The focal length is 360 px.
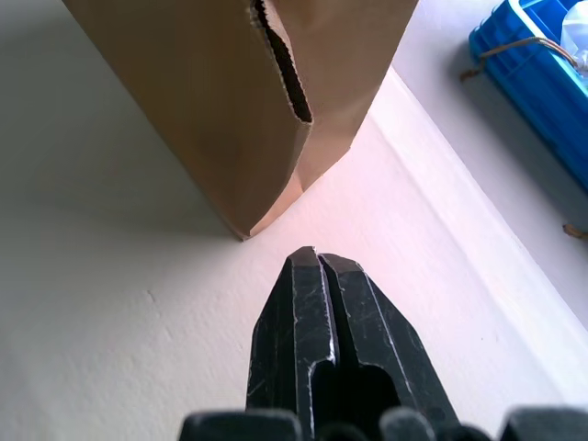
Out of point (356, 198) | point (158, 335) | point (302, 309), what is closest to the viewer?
point (302, 309)

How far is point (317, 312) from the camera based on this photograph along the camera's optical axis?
0.066 metres

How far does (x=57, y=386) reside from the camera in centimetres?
17.7

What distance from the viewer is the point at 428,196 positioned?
0.924ft

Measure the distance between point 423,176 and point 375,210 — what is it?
0.058 meters

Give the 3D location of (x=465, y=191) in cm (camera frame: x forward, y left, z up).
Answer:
(29.6, -14.4, 2.4)

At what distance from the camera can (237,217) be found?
0.719 ft

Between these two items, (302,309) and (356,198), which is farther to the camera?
(356,198)

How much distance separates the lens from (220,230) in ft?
0.733

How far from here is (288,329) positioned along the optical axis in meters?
0.063

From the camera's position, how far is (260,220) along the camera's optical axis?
20.0cm

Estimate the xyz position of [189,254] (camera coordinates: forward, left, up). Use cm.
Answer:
(21.3, 5.9, -2.0)

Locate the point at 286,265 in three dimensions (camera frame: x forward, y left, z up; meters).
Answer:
(0.080, 0.001, -0.010)

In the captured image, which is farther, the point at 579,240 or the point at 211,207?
the point at 579,240

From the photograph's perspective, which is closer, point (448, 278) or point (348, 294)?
point (348, 294)

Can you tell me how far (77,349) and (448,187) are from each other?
0.277 metres

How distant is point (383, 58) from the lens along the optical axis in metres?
0.145

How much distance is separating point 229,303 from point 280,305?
0.485ft

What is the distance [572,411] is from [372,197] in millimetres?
223

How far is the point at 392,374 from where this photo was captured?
0.189 ft

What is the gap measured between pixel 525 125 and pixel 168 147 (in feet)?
1.075

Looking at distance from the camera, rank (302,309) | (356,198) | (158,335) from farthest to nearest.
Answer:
(356,198), (158,335), (302,309)

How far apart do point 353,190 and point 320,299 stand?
201mm
